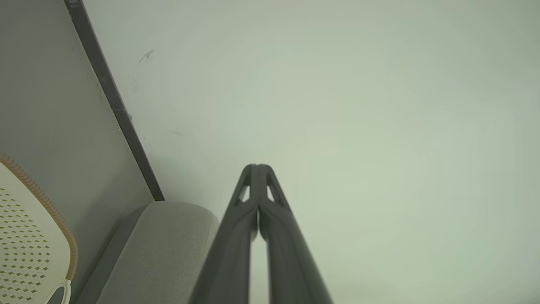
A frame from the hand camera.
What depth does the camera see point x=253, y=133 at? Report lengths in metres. 0.528 metres
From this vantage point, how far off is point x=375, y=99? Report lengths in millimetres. 464 millimetres
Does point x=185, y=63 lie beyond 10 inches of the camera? yes
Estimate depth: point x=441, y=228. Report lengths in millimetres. 668 millimetres
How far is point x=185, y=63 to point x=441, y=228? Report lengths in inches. 31.6 inches
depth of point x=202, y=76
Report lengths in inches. 18.4 inches
